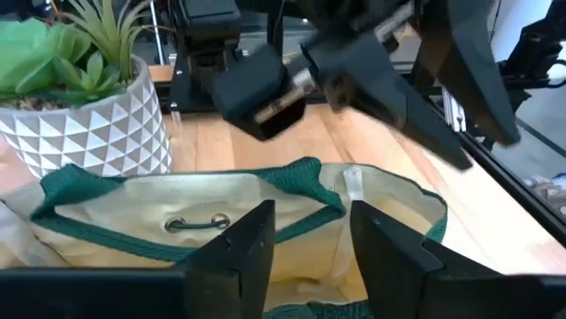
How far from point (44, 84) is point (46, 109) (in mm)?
20

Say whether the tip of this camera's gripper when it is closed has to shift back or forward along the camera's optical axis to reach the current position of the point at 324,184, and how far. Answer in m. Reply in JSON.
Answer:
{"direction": "forward", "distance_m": 0.033}

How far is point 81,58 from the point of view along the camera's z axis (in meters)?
0.242

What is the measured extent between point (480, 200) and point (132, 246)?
367 mm

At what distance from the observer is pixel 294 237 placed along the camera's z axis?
170mm

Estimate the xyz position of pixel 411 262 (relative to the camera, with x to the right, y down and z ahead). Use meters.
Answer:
(0.028, 0.022, 0.063)

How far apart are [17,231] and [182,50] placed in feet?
0.989

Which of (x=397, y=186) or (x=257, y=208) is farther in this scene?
(x=397, y=186)

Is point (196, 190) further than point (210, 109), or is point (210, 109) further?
point (210, 109)

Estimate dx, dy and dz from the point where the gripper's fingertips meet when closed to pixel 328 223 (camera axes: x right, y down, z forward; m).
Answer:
(0.014, 0.015, 0.051)

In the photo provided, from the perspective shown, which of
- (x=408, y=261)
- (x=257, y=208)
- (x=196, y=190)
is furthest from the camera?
(x=196, y=190)

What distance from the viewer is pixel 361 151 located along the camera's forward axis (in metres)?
0.394

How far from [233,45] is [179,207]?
0.304 m

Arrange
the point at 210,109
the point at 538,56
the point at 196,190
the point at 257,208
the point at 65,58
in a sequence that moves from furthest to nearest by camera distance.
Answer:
the point at 538,56, the point at 210,109, the point at 65,58, the point at 196,190, the point at 257,208

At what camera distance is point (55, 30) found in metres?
0.233

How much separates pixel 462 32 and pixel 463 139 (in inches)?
13.36

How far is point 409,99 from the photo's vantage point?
0.474 feet

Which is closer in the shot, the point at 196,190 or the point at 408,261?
the point at 408,261

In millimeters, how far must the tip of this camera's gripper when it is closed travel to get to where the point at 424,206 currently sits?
61

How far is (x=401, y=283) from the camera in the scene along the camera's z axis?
68mm

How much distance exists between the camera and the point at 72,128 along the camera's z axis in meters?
0.223

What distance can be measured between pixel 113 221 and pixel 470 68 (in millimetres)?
190

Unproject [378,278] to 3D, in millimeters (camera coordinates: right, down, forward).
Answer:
(26, 33, 80)

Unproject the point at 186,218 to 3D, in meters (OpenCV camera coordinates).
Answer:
(-0.052, 0.029, 0.150)

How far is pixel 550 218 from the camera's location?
322 millimetres

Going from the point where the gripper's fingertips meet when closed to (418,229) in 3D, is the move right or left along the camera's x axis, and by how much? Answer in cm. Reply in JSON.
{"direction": "right", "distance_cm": 5.4}

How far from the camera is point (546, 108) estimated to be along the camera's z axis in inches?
83.48
